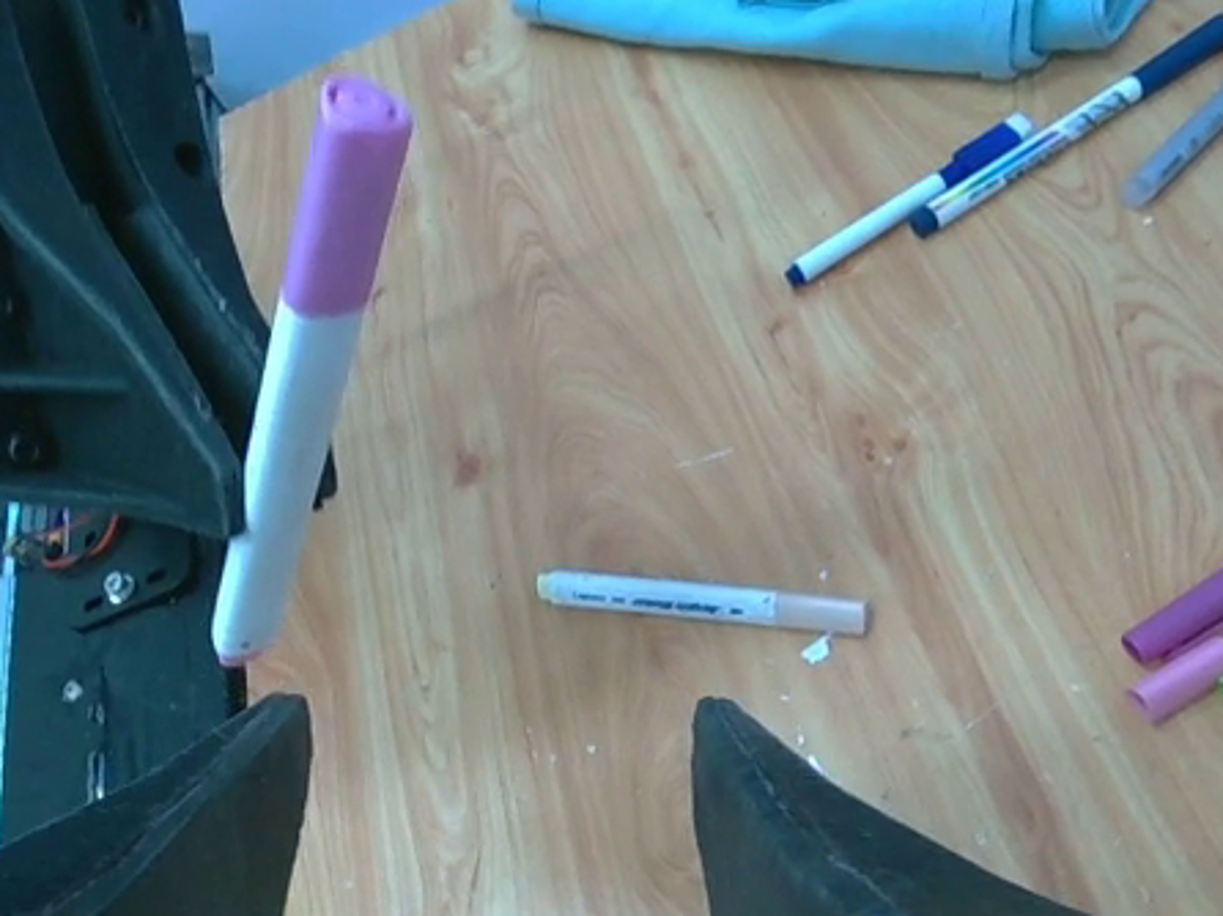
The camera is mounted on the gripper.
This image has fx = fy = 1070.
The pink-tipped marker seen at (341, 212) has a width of 12 millimetres.
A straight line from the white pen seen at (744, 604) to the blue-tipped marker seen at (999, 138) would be 224 millimetres long.
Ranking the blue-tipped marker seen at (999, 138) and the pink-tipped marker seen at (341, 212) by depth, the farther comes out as the blue-tipped marker.
